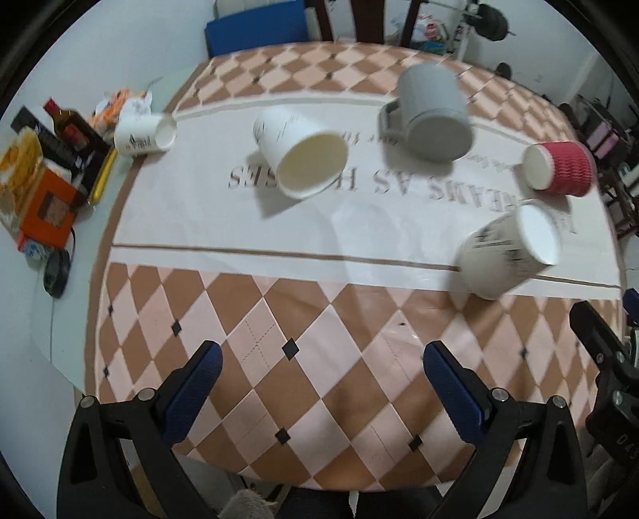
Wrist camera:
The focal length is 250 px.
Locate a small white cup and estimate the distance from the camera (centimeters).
<146, 134>, 22.6 cm
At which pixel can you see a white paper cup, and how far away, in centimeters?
<302, 154>, 19.2 cm
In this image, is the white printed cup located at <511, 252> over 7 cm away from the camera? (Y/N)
Y
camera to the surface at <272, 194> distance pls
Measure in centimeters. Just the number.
23.1
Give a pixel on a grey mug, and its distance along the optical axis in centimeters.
<433, 114>, 17.2 cm
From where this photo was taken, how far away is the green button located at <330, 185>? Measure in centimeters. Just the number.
not visible
